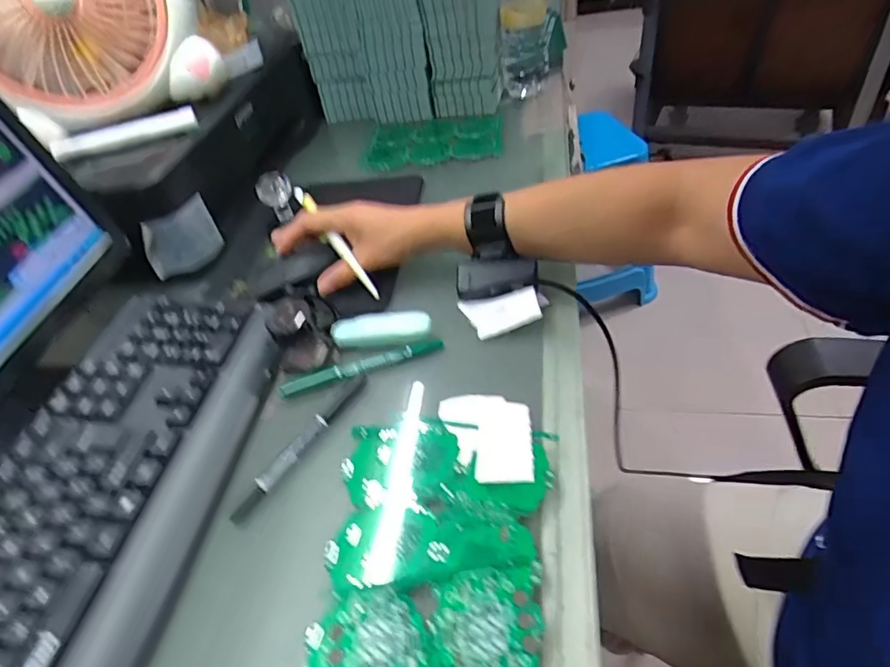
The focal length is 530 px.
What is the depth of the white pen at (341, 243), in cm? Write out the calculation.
Opposite edges: (294, 187), (380, 298)
Physical size parallel to the image plane ≈ 13.5 cm
Size in pixels = √((380 − 294)² + (298 − 187)²) = 140 px
Distance from the camera = focal length × physical size ÷ size in pixels = 530 × 13.5 ÷ 140 = 51.1 cm
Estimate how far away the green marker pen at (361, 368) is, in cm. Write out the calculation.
Opposite edges: (279, 392), (442, 341)
Physical size parallel to the image plane ≈ 14.1 cm
Size in pixels = √((442 − 279)² + (392 − 341)²) = 171 px
Distance from the camera = focal length × physical size ÷ size in pixels = 530 × 14.1 ÷ 171 = 43.7 cm
